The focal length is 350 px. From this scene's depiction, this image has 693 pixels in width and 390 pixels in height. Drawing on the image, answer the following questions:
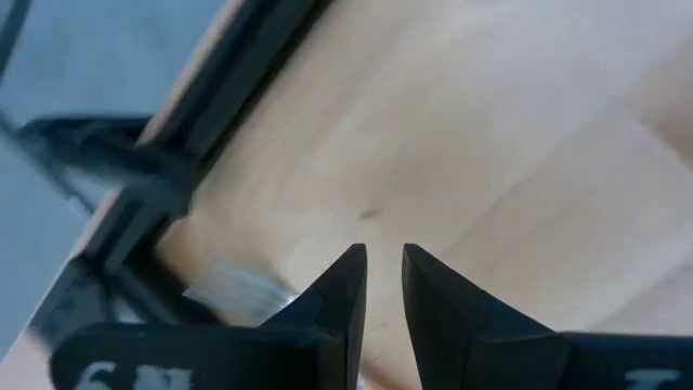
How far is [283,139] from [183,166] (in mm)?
41

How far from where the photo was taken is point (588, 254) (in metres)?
0.128

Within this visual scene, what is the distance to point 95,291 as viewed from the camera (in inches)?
6.52

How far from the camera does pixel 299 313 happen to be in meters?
0.062

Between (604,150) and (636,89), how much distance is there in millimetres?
21

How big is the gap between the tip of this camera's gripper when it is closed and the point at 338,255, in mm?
47

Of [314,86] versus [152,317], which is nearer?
[314,86]

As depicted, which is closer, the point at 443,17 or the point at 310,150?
the point at 443,17

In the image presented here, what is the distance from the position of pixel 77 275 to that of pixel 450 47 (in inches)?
7.69

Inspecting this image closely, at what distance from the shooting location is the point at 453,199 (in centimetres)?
13.6

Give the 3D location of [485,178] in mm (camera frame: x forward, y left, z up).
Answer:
(131, -51, 7)

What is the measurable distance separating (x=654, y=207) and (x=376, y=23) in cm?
11.7

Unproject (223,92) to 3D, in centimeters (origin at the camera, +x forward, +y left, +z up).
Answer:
(13.8, 5.0, 4.2)

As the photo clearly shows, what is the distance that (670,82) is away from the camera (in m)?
0.111

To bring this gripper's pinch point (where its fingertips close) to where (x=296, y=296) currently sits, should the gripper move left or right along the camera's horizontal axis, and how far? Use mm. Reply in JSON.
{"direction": "left", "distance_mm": 35}

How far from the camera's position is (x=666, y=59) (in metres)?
0.110

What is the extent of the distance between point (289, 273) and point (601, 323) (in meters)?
0.128

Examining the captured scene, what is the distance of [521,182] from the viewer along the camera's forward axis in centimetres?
12.8

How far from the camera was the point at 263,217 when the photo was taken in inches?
6.26

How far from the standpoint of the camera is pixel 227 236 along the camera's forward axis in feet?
0.545

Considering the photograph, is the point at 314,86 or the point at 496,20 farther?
the point at 314,86

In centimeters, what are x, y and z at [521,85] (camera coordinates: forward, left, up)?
(12.2, -6.0, 3.9)

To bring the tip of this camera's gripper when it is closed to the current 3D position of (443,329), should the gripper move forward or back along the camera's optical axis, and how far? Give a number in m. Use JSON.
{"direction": "back", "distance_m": 0.039}

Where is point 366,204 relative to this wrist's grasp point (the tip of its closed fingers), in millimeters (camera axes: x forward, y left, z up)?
(36, 3, 16)
